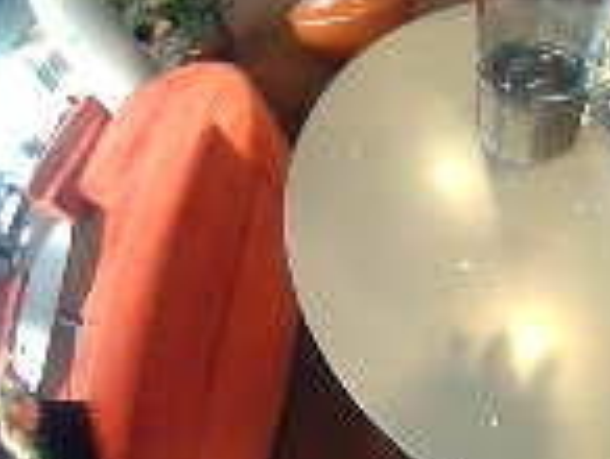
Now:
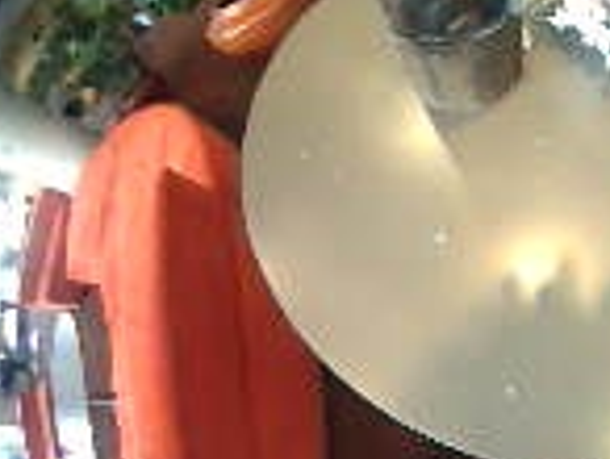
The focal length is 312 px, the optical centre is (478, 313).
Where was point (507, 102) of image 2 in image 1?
[553, 166]
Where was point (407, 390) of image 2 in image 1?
[390, 401]
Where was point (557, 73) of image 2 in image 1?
[603, 152]
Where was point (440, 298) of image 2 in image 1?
[447, 322]
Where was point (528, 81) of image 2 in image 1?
[575, 153]
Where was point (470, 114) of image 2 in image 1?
[518, 166]
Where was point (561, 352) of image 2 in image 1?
[548, 402]
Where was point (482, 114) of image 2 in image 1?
[529, 170]
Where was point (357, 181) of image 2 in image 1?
[399, 195]
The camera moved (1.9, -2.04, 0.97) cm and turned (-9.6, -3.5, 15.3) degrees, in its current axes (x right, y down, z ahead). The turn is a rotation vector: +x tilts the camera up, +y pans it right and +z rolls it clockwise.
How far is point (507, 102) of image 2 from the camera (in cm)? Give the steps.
Same point in image 1: (553, 166)
Lens distortion: too large to triangulate
Depth by eye ≈ 28.2 cm
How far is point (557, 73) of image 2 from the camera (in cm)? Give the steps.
Same point in image 1: (603, 152)
Lens distortion: too large to triangulate
Depth by eye ≈ 27.9 cm
